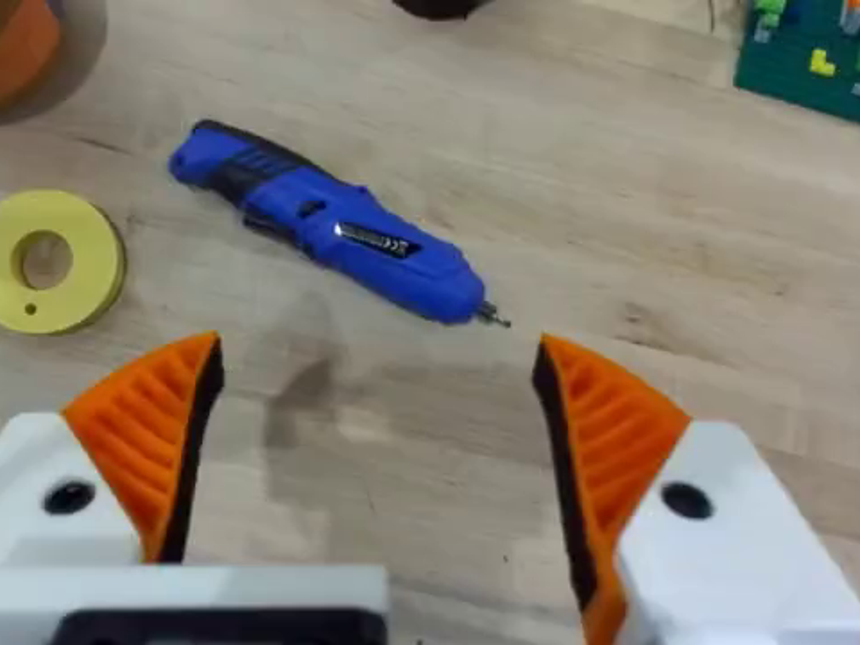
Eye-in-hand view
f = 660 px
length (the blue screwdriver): 0.215 m
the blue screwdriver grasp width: 0.052 m
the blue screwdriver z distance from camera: 0.381 m
